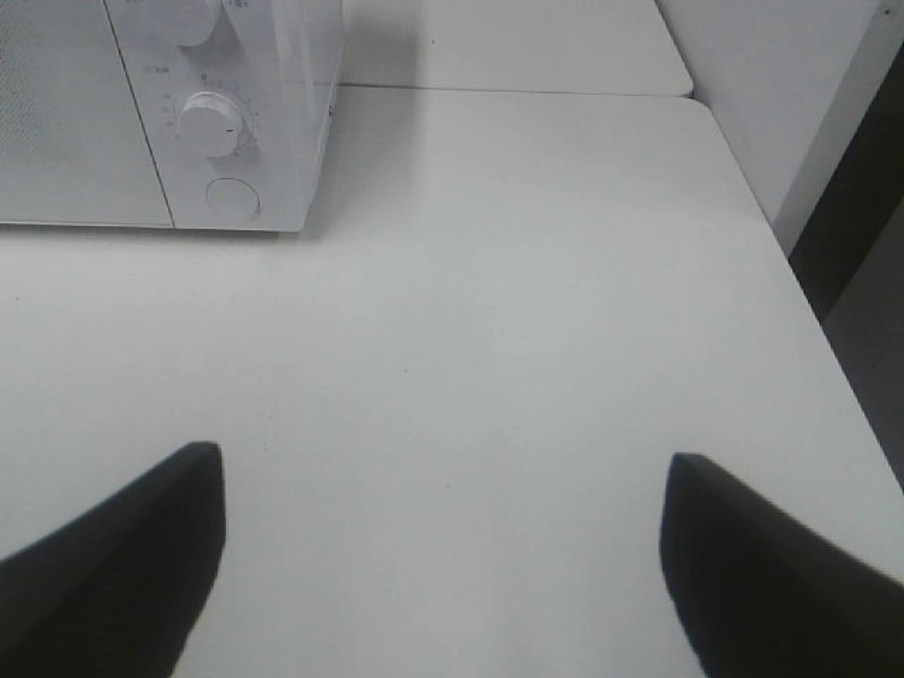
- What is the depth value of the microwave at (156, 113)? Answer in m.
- 0.447 metres
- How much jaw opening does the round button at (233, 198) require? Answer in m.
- 0.035 metres
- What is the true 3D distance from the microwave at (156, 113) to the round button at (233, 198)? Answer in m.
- 0.073 metres
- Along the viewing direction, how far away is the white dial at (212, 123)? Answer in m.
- 0.435 metres
